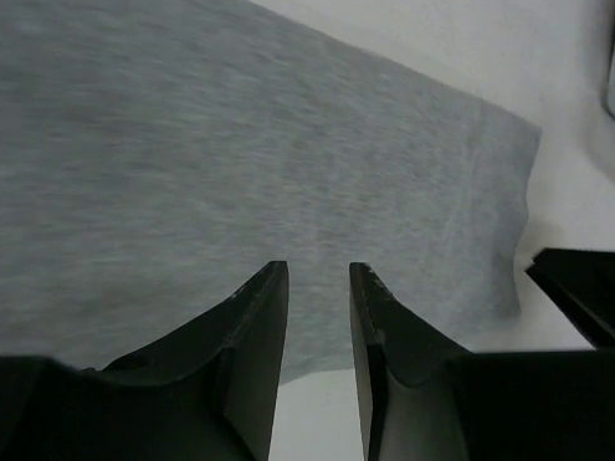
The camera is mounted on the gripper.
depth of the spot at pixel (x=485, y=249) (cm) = 36
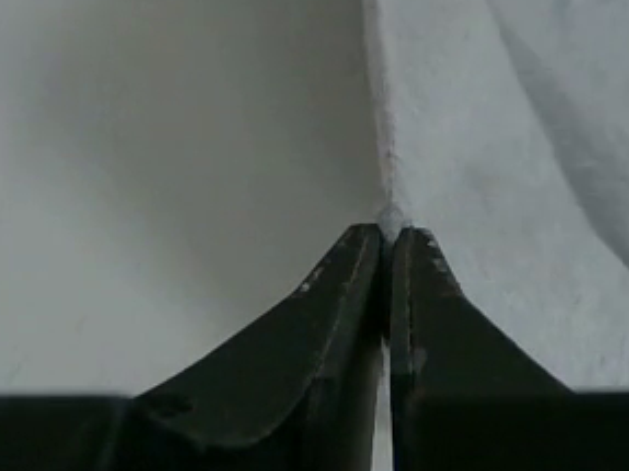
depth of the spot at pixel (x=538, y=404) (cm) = 3
